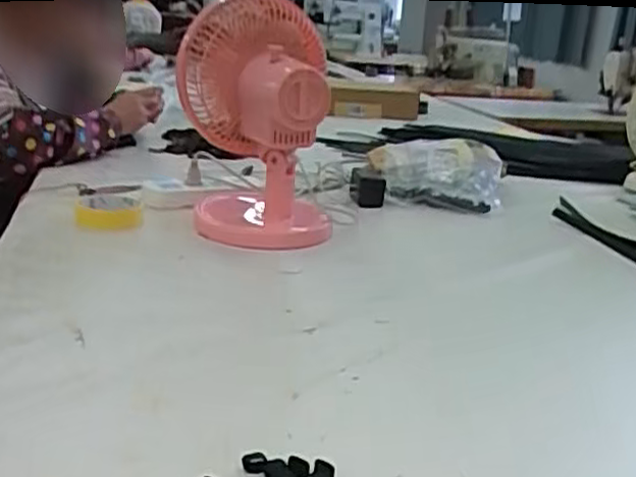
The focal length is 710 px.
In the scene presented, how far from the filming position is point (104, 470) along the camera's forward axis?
46.9 cm

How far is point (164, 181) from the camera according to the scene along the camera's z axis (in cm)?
109.5

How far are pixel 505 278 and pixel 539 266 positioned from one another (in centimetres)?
6.5

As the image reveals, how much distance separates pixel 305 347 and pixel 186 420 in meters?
0.16

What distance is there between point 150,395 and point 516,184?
3.355 ft

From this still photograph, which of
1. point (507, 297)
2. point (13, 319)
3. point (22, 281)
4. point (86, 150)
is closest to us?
point (13, 319)

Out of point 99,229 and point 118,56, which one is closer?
point 99,229

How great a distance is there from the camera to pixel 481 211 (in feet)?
3.81

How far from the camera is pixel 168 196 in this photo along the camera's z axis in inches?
41.52

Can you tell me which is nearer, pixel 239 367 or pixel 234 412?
pixel 234 412

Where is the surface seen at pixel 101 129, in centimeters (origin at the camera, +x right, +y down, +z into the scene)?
(-39.7, -20.0, 131.9)

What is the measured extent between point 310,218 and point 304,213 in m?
0.02

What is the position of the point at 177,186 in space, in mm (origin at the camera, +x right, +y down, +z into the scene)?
(-215, -81, 1097)

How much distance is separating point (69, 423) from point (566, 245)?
29.39 inches

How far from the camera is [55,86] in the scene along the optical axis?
1.58 m

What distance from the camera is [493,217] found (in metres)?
1.16

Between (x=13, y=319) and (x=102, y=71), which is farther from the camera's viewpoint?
(x=102, y=71)

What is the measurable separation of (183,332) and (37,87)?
1.20 meters

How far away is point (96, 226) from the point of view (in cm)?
95.4

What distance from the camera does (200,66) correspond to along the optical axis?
41.89 inches

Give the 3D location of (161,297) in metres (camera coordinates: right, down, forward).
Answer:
(-0.161, 0.060, 0.737)

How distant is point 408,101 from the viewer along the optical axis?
231.1 centimetres

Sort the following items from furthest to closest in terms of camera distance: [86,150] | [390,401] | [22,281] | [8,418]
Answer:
[86,150] → [22,281] → [390,401] → [8,418]
